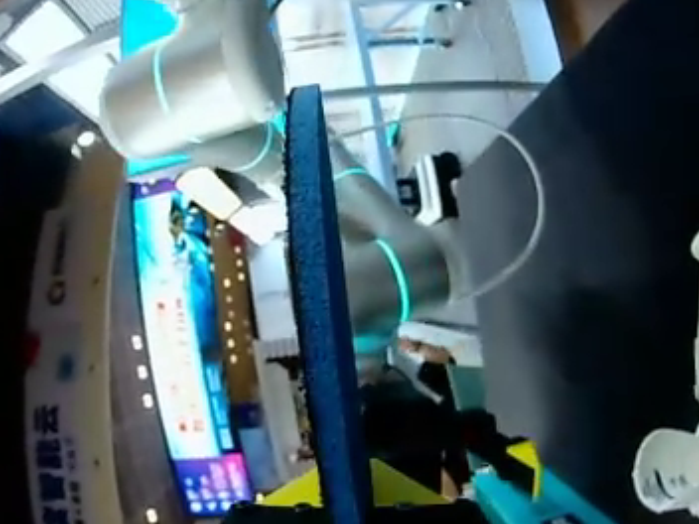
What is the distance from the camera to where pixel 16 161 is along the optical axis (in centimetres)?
430.0

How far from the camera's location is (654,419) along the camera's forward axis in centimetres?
37.2

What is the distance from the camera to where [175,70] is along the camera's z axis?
32.7 cm

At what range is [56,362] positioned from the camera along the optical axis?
15.550ft

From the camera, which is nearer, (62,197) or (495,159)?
(495,159)

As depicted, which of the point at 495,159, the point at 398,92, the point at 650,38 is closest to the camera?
the point at 650,38

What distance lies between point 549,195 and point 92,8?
3160 millimetres

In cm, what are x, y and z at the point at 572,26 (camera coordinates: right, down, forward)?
(87.4, -96.4, 131.6)

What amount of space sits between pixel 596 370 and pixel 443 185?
8.883 ft

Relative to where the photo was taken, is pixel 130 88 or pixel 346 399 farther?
pixel 130 88

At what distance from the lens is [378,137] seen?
7.227 ft

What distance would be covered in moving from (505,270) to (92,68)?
3.46 meters

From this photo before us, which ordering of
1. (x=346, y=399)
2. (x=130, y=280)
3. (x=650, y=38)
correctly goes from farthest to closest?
1. (x=130, y=280)
2. (x=650, y=38)
3. (x=346, y=399)

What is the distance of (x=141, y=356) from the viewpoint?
602.8 cm

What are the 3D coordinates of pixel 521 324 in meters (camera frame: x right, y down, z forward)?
(0.338, 0.119, 0.772)

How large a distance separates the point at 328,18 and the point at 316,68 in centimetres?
74.2

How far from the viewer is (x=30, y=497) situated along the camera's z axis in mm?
3977

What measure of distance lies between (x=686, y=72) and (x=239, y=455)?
7.67m

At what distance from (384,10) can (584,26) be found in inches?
66.50

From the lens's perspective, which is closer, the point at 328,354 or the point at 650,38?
the point at 328,354

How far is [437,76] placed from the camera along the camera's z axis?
3.18 meters

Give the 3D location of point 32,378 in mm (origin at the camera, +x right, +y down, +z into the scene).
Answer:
(-4553, 1533, 4589)

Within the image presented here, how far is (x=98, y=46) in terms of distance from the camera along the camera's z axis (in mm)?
1619
